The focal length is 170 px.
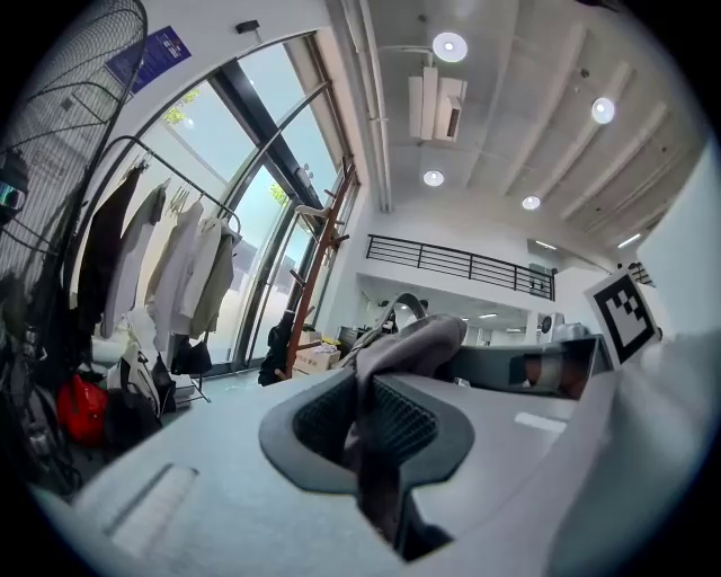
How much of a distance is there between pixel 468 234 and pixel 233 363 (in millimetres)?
5928

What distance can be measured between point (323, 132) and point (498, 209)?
222.59 inches

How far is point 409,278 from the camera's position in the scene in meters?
4.339

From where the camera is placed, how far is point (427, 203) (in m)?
4.833

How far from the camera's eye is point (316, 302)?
3275mm

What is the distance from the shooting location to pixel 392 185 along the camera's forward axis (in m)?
5.093

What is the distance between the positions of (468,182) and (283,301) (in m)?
5.992

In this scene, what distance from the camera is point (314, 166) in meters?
2.296

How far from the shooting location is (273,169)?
1553 mm

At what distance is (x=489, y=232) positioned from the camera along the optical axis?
433.9 centimetres

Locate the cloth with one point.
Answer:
(423,344)

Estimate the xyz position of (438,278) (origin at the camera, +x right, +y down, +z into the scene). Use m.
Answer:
(2.063, -0.206, 4.233)

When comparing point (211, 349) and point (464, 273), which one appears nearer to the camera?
point (211, 349)

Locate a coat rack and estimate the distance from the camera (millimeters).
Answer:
(316,265), 575 millimeters

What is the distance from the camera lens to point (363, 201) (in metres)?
3.937

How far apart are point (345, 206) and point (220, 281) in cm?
354.5

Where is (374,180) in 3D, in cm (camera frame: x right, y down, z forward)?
(37.2, -276.1, 400.3)

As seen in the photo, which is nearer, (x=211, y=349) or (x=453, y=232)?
(x=211, y=349)

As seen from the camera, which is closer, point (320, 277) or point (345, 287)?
point (320, 277)
